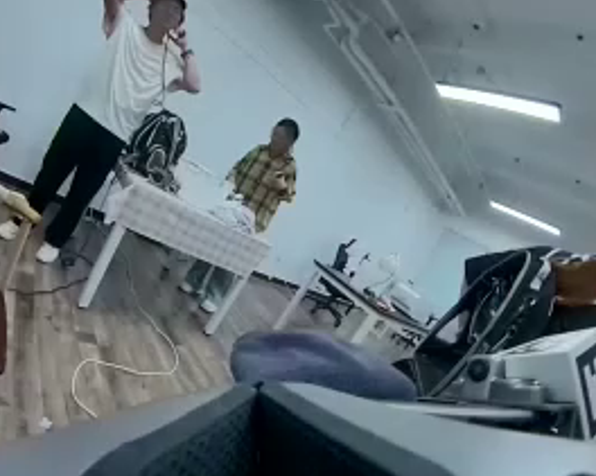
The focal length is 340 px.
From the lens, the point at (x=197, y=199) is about 1.86 m away.
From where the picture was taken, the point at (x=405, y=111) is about 4.03 m away.
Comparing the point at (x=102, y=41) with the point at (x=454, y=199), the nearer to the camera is the point at (x=102, y=41).
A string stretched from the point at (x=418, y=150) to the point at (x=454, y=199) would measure 1.31 m.
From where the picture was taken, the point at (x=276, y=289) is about 4.32 m away.
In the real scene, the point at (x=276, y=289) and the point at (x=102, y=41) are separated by 3.33 m, point to point.
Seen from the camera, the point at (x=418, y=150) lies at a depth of 4.81 m.
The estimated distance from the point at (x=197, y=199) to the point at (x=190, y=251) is 0.30 m.
